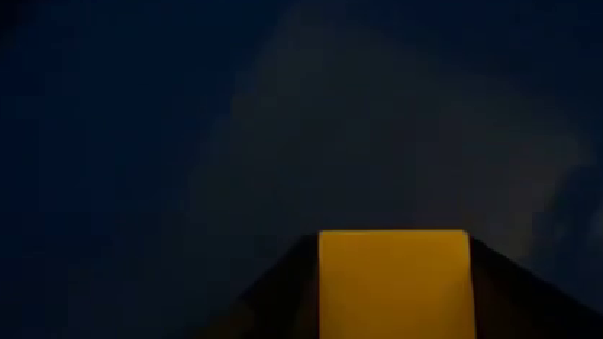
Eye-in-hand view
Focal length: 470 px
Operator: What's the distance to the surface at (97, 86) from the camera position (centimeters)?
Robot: 16.2
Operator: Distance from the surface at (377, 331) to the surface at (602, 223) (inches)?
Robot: 3.6
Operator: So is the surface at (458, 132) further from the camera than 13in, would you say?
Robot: no
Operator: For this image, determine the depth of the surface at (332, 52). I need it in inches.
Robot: 6.2
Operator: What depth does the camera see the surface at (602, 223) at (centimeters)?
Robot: 13.4
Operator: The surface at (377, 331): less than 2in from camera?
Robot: no
